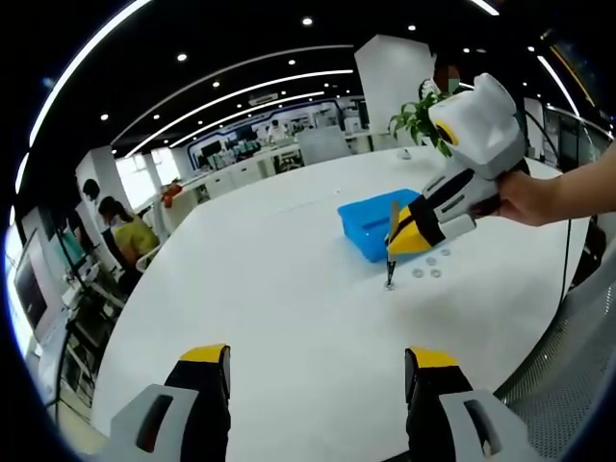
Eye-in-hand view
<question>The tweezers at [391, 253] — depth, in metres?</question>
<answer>I'd say 0.206 metres.</answer>
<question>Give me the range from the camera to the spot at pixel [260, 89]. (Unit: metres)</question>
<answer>About 3.542 metres.</answer>
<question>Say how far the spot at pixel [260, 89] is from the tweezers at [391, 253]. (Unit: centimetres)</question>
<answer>I'd say 521.2 centimetres.</answer>
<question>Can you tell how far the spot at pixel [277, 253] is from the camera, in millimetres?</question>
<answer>Depth: 386 millimetres.</answer>
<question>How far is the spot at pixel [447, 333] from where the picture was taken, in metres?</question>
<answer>It's 0.178 metres away.</answer>
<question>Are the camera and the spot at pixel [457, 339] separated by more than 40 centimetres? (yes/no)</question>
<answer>no</answer>
